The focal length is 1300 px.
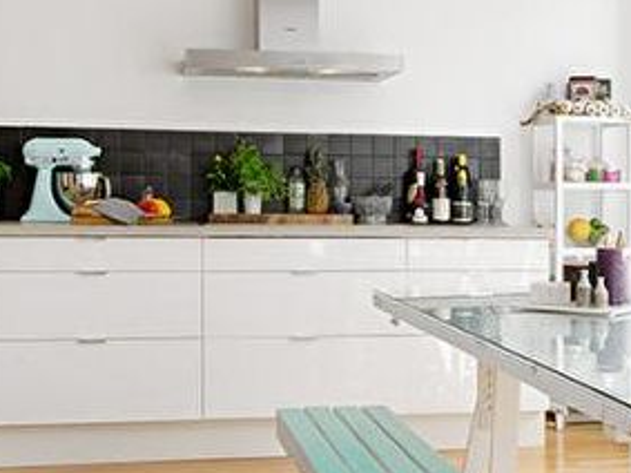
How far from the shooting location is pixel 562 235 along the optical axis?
17.6 feet

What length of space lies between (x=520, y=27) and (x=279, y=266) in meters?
1.64

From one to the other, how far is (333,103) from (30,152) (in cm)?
126

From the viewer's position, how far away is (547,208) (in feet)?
18.7

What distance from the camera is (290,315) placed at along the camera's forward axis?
16.2ft

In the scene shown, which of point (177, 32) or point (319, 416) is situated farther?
point (177, 32)

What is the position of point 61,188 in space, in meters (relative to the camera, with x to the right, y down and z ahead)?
(-1.01, -0.19, 5.26)

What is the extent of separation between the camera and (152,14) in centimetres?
537

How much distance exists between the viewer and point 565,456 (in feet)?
16.0

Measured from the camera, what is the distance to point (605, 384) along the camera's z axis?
1.92 meters

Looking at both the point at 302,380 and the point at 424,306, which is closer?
the point at 424,306

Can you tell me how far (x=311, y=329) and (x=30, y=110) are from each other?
1469mm

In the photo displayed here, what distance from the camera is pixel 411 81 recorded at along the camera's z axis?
5.58m

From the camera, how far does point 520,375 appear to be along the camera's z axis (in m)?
2.23

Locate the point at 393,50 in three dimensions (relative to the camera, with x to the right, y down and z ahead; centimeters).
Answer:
(34, -80, 555)

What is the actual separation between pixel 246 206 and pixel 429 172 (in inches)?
32.2

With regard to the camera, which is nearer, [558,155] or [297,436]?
[297,436]

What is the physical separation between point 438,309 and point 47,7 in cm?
280

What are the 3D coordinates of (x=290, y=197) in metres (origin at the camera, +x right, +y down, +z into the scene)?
(-0.10, -0.16, 5.43)

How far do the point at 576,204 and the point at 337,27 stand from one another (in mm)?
1303

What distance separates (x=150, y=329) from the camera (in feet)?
15.9
